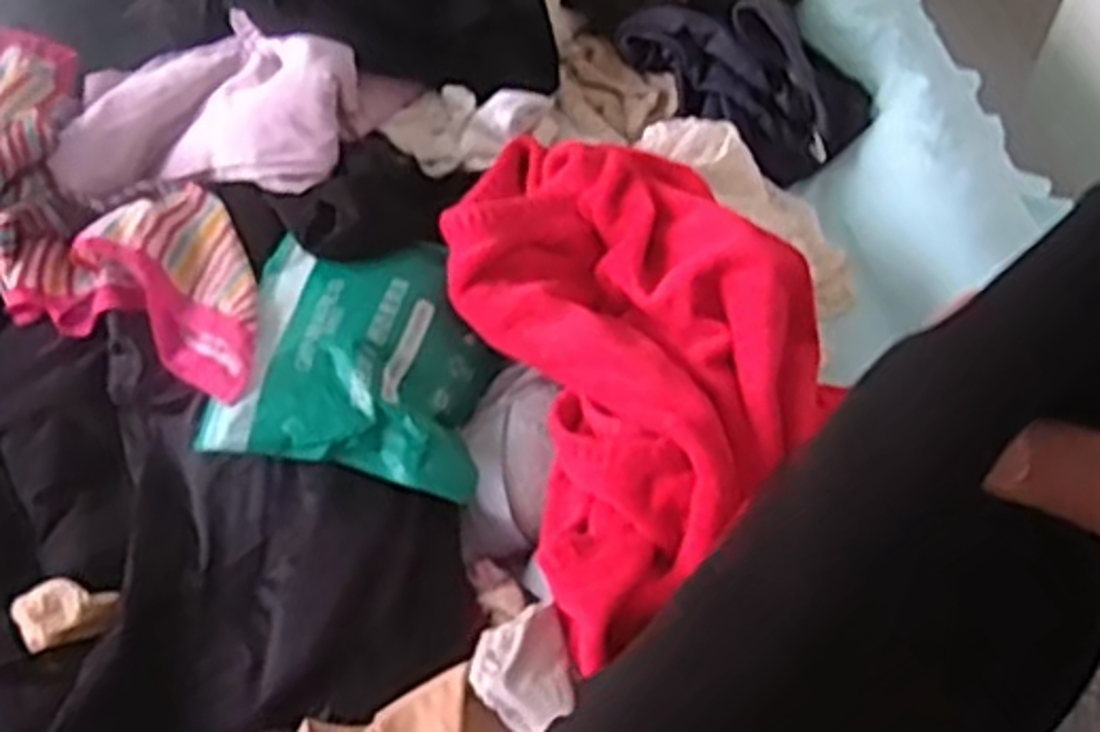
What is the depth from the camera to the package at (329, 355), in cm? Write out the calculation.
Edge pixels: (200, 412), (476, 468)
True size across the view ~ 19.6 cm
Apparent size = sqrt((476 - 200)**2 + (468 - 412)**2) = 282 px
Focal length ~ 1190 px
Distance = focal length * true size / apparent size = 1190 * 19.6 / 282 = 82.7 cm
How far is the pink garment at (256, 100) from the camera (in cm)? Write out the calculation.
Edge pixels: (69, 121), (421, 91)
True size across the view ~ 28.1 cm
Apparent size = sqrt((421 - 69)**2 + (121 - 91)**2) = 353 px
Distance = focal length * true size / apparent size = 1190 * 28.1 / 353 = 94.7 cm
